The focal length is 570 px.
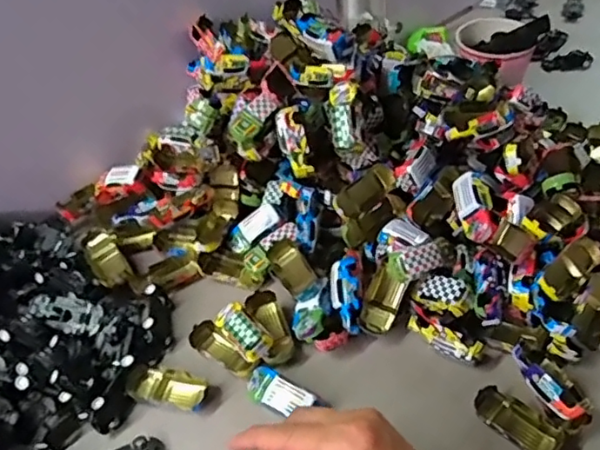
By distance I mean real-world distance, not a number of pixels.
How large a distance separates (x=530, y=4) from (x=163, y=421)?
2.436 ft

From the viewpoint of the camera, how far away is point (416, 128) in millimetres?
525

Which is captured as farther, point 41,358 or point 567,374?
point 41,358

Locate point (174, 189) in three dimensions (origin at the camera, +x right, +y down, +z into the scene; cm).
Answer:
(-12.6, -3.6, 59.4)

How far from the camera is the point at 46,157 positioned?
67.7cm

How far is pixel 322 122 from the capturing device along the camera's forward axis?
0.54 metres

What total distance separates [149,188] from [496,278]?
0.36m

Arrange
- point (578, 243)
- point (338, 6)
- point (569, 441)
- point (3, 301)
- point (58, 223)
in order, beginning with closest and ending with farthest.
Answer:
point (569, 441)
point (578, 243)
point (3, 301)
point (58, 223)
point (338, 6)

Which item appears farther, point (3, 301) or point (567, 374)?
point (3, 301)

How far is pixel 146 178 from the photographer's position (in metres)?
0.59

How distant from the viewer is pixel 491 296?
429 mm

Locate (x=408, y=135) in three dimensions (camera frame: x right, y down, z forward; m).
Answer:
(0.104, -0.085, 0.537)

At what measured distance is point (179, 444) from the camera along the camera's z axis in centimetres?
42.9

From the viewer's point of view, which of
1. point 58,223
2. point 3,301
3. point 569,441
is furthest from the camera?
point 58,223

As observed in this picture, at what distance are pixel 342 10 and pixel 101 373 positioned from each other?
0.48 meters

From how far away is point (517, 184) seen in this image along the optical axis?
485mm

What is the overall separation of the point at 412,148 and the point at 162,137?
0.25m

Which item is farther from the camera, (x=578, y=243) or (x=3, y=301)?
(x=3, y=301)

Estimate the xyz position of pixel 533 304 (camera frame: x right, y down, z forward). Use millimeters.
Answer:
(179, 61, 421)

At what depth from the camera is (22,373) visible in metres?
0.43

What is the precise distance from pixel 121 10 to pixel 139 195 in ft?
0.71

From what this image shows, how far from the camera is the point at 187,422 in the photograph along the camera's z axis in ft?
1.45

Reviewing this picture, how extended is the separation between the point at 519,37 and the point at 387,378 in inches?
16.67
